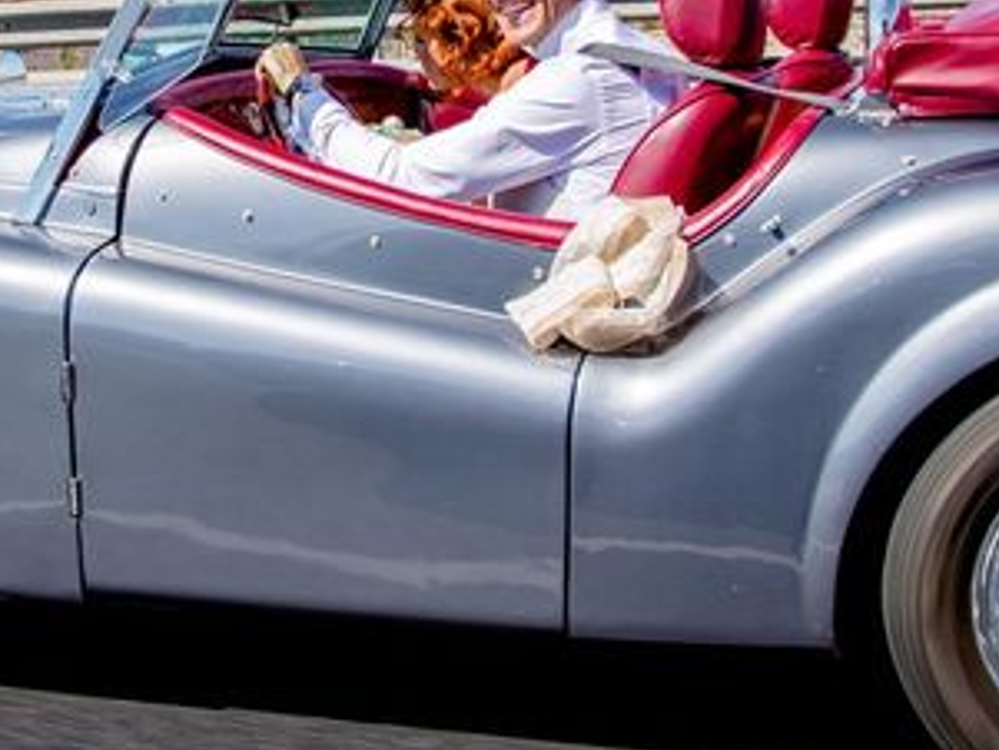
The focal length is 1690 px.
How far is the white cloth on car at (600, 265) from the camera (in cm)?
260.5
